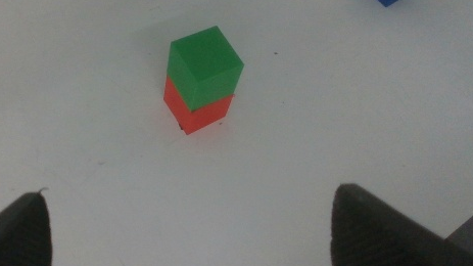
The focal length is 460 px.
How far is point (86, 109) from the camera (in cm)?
48.7
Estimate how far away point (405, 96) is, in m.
0.527
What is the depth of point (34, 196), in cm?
11.1
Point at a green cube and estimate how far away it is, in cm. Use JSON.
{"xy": [205, 63], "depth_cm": 40.8}
